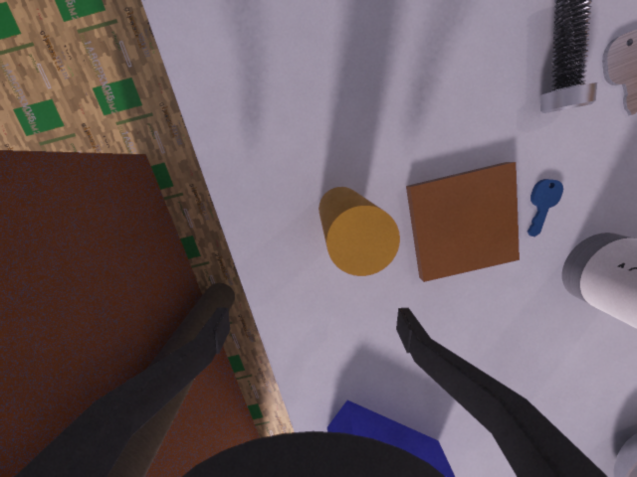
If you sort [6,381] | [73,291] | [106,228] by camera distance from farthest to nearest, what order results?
[106,228]
[73,291]
[6,381]

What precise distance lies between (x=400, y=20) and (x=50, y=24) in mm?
935

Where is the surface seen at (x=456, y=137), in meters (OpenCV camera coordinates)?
(0.089, -0.065, 0.182)

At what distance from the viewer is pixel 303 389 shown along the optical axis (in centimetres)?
23.1

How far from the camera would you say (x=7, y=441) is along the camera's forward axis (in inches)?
12.86

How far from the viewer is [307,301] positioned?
0.210 metres

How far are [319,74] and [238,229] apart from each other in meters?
0.110

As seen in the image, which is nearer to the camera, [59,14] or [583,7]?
[583,7]

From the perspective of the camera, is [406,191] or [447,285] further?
[447,285]

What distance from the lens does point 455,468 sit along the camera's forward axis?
0.863 feet

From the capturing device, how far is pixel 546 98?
166 millimetres

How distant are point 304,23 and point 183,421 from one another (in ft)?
2.565

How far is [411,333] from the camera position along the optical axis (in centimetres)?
13.3

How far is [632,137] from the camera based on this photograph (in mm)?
187

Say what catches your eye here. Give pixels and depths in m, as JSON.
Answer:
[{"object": "bolt", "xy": [569, 58], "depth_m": 0.158}, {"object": "cylinder", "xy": [357, 233], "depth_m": 0.114}, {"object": "tile", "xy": [465, 221], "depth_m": 0.189}, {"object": "block", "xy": [390, 433], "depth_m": 0.228}, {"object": "key", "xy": [543, 202], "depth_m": 0.193}]

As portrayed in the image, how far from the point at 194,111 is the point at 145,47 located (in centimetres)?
73.7

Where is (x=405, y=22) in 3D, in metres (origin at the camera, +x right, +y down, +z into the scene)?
(0.051, -0.126, 0.163)

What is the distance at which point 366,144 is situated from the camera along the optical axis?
0.594 feet
